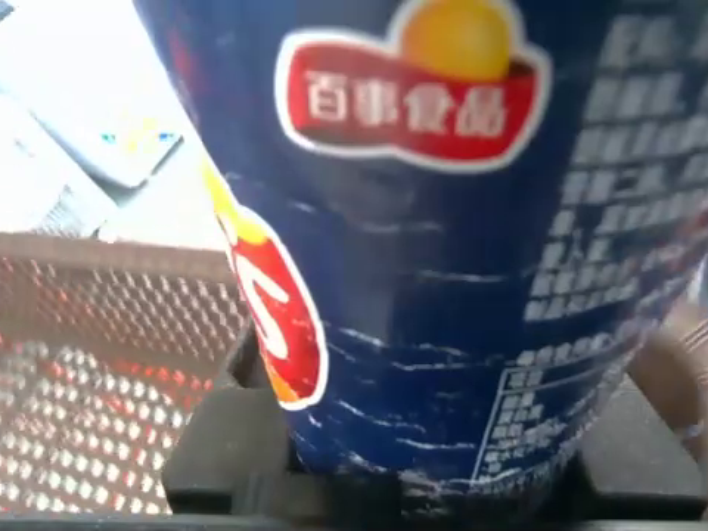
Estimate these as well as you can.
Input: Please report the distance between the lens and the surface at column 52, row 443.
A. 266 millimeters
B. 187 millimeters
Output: A
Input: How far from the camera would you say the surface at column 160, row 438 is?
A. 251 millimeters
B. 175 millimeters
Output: A
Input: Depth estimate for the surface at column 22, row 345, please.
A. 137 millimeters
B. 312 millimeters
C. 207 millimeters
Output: B
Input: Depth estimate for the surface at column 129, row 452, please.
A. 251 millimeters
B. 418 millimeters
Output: A
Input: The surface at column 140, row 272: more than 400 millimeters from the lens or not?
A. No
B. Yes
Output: A
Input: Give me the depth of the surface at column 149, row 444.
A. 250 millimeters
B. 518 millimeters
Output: A
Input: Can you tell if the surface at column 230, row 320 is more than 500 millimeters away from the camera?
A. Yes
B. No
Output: B
